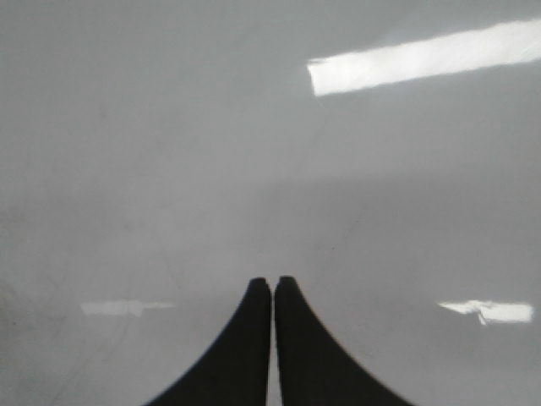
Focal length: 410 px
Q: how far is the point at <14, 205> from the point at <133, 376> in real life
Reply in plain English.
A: Around 149mm.
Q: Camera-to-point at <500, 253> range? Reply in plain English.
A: 198mm or so.
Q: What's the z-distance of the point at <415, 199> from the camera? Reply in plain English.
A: The depth is 213mm.
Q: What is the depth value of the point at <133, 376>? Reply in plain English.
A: Estimated at 258mm.
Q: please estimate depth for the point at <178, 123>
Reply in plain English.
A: Around 265mm.
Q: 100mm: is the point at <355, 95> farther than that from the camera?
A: Yes.
